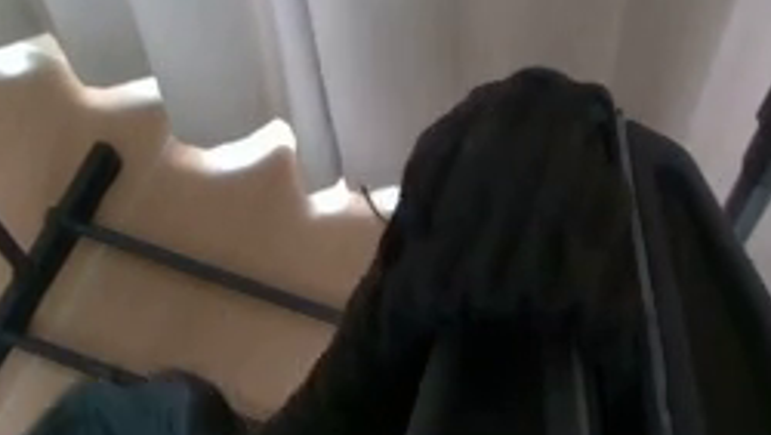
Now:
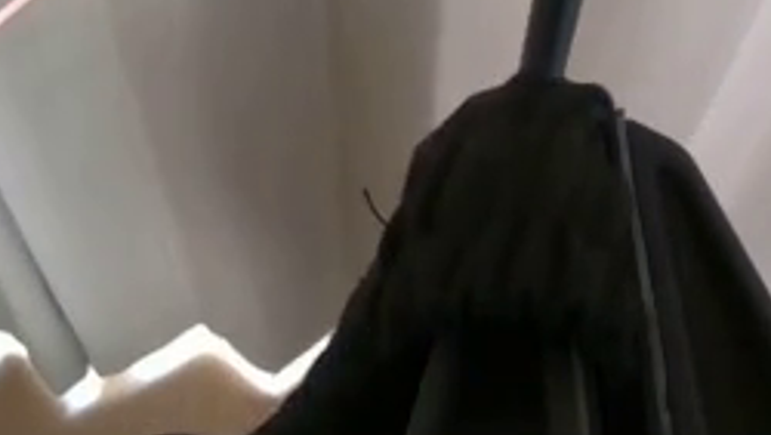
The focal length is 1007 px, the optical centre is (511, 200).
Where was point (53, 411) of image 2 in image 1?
[302, 209]
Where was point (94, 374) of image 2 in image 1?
[343, 187]
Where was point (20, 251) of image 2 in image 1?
[311, 53]
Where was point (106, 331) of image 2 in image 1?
[367, 151]
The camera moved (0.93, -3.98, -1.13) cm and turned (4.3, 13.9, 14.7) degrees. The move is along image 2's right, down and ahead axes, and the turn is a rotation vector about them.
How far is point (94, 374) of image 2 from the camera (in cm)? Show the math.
In image 1: (343, 187)
Lens distortion: small
Without the rotation = (343, 187) rotated by (-4.3, -13.9, -14.7) degrees = (90, 343)
Disparity in y = 343 - 374 = -31 px
Pixels from centre = 343 - 200 = 143 px
Depth = (focal length · move down - pixels from centre · move ahead) / disparity = (1007 · (-3.98) - 143 · (-1.13)) / (-31) = (-4007.86 - (-161.59)) / (-31) = -3846.27 / (-31) = 124.1 cm
